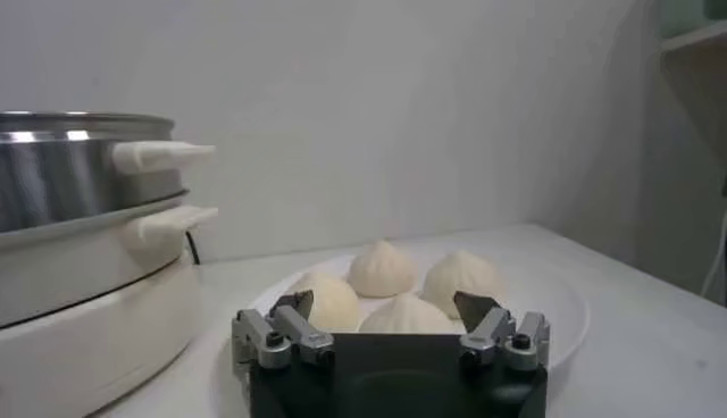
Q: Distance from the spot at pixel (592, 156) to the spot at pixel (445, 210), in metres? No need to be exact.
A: 0.28 metres
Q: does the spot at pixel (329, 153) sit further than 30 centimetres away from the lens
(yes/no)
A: yes
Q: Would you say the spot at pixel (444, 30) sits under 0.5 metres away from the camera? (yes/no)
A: no
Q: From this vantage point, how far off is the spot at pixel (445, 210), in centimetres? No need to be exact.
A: 67 centimetres
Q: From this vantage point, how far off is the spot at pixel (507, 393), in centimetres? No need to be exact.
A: 13 centimetres
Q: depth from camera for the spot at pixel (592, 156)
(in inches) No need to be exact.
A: 26 inches
